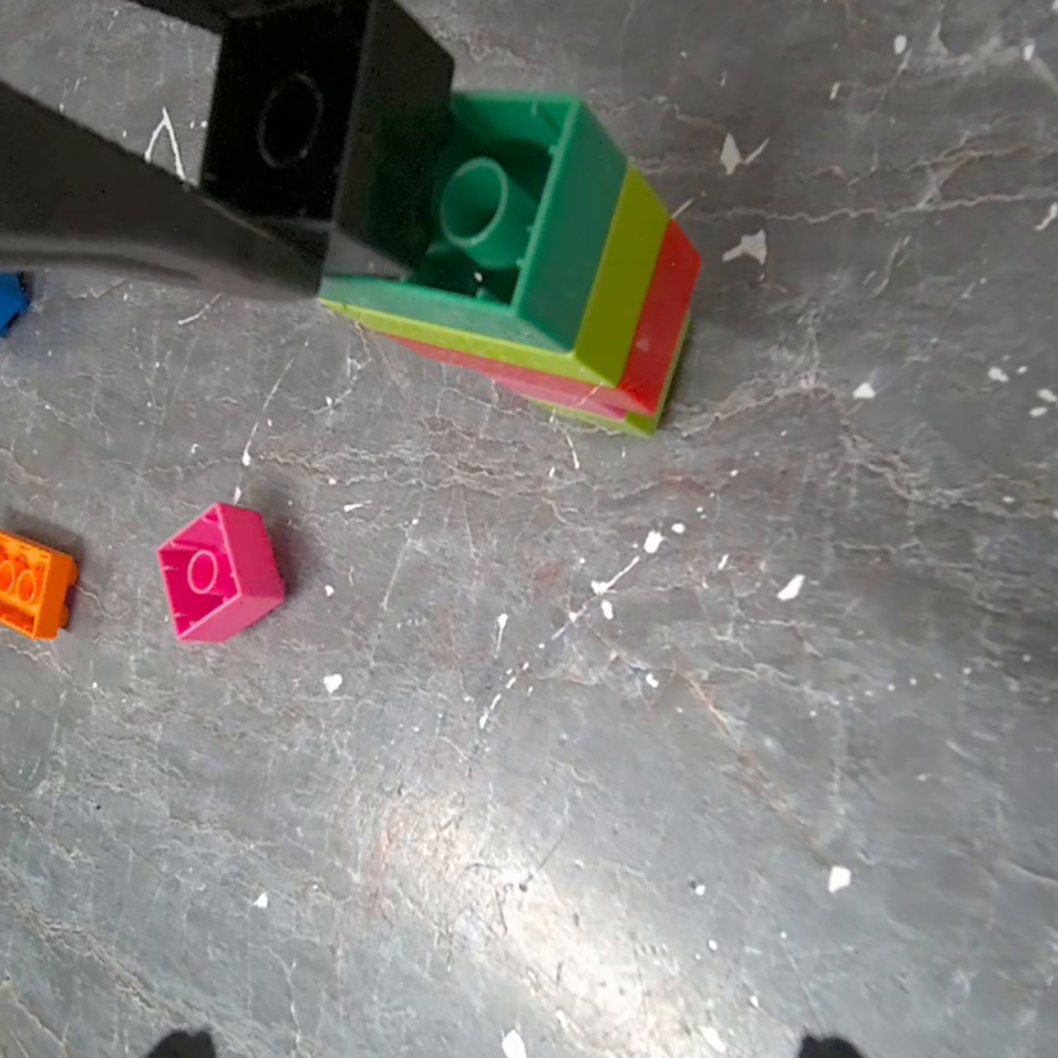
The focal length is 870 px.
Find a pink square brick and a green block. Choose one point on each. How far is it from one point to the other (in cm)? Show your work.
Pink square brick: pixel (221, 564), depth: about 27.6 cm
Green block: pixel (590, 361), depth: about 16.4 cm
Gap across the image: about 11.3 cm
Depth gap = 27.6 - 16.4 = 11.2 cm
Total distance = sqrt(gap across the image^2 + depth gap^2) = sqrt(11.3^2 + 11.2^2) = 15.9 cm
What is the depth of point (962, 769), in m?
0.184
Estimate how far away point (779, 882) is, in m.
0.201
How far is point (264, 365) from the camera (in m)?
0.304
